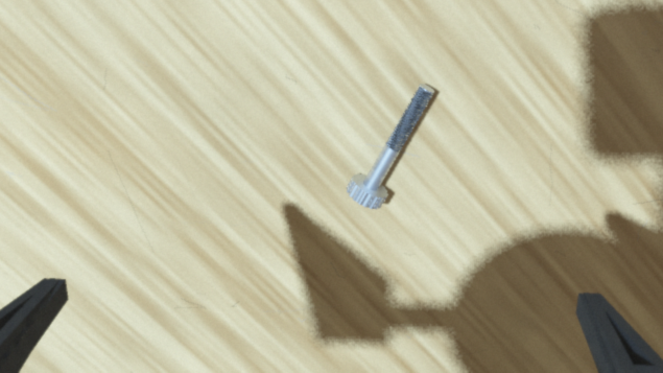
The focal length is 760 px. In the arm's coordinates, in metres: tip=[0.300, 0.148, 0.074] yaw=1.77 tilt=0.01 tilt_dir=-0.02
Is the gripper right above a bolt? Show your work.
Bolt: at (372, 182)
Spot straight below the gripper: (352, 108)
Gap right in the image ≈ 0.006 m
Gap up in the image ≈ -0.020 m
Image right, in the arm's axes = (cos(yaw), sin(yaw)) = (cos(1.77), sin(1.77)) = (-0.198, 0.980)
Image up, in the arm's axes = (-sin(yaw), cos(yaw)) = (-0.980, -0.198)
Move = gap right × image right + gap up × image up = 0.006 × (-0.198, 0.980) + (-0.020) × (-0.980, -0.198) = (0.018, 0.010) m
Goal = tip + move = (0.300, 0.148) + (0.018, 0.010) = (0.318, 0.158) m
Length of the move = √(0.018² + 0.010²) = 0.021 m
Lined up (within 0.02 m)? 0.021 ≥ 0.02, so no
